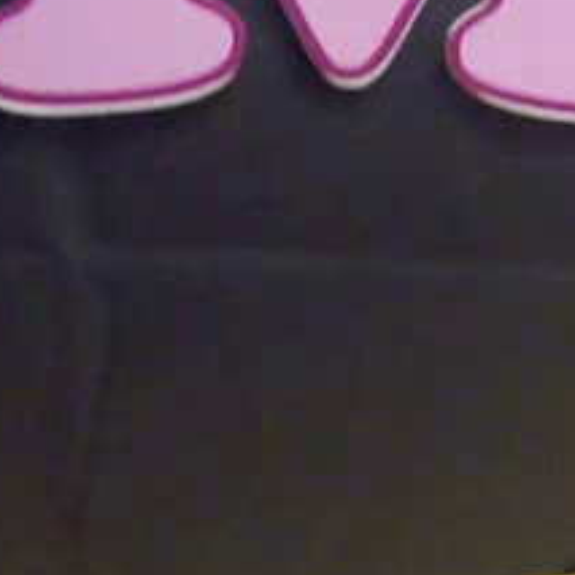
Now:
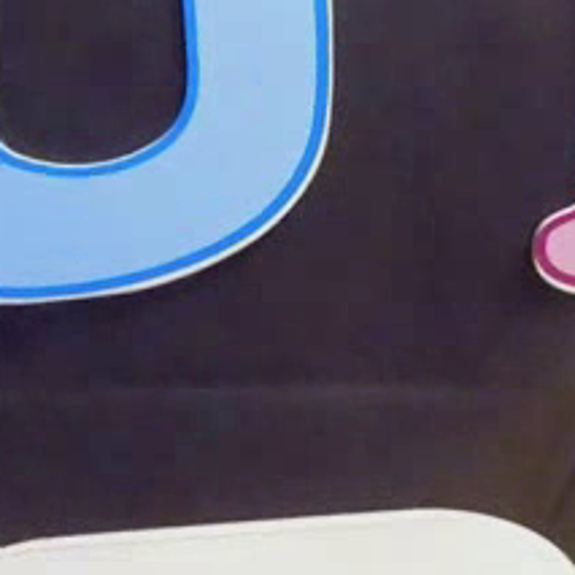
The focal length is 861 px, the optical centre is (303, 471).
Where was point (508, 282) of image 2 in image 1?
out of view
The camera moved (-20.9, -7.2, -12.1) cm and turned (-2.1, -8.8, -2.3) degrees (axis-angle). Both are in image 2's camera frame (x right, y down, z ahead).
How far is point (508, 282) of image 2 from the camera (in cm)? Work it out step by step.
Same point in image 1: out of view, so can't triangulate
Depth by eye ≈ 45.7 cm
